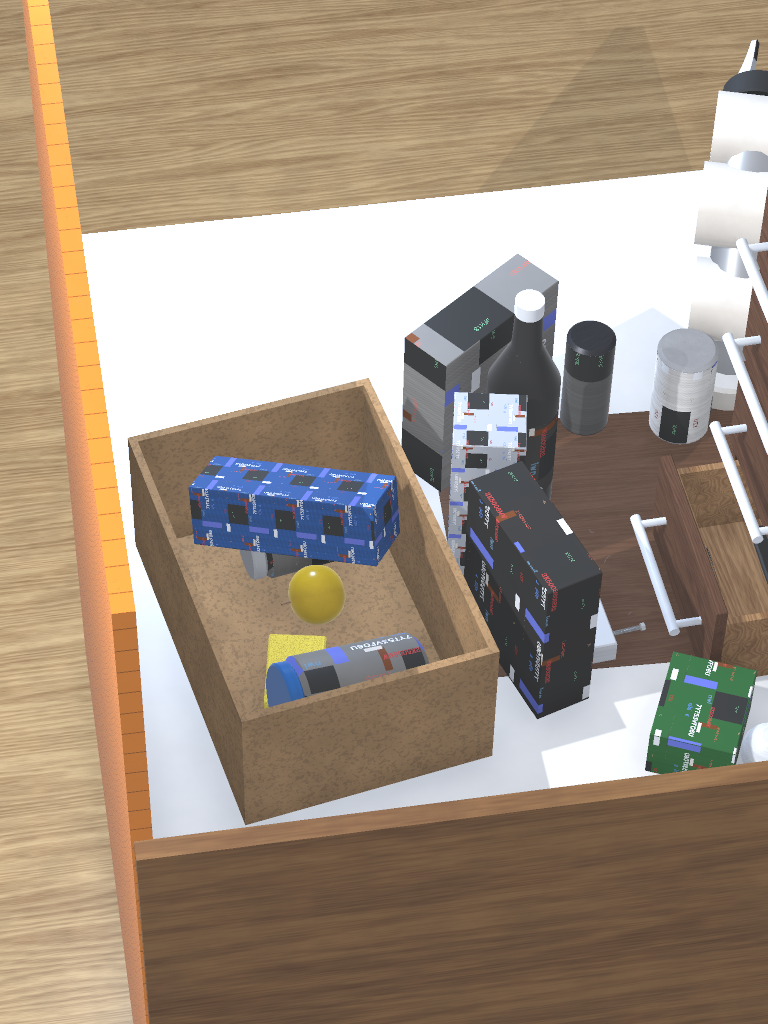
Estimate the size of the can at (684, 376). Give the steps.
Actual size: about 13.2 cm
Edges: (676, 443), (690, 329)
Apparent size = sqrt((690 - 676)^2 + (443 - 329)^2) = 115 px
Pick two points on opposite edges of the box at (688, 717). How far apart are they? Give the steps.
Actual size: about 8.7 cm
Edges: (657, 710), (744, 730)
Apparent size = sqrt((744 - 657)^2 + (730 - 710)^2) = 89 px
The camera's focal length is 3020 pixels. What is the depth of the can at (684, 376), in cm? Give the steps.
Distance from the camera = focal length * actual size / apparent size = 3020 * 13.2 / 115 = 346.6 cm
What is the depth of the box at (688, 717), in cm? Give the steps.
Distance from the camera = focal length * actual size / apparent size = 3020 * 8.7 / 89 = 295.2 cm
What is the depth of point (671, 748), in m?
2.980
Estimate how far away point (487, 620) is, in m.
3.092
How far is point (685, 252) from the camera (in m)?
3.501
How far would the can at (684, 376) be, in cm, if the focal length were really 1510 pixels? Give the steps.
Distance from the camera = focal length * actual size / apparent size = 1510 * 13.2 / 115 = 173.3 cm
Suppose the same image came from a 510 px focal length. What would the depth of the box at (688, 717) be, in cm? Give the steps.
Distance from the camera = focal length * actual size / apparent size = 510 * 8.7 / 89 = 49.9 cm
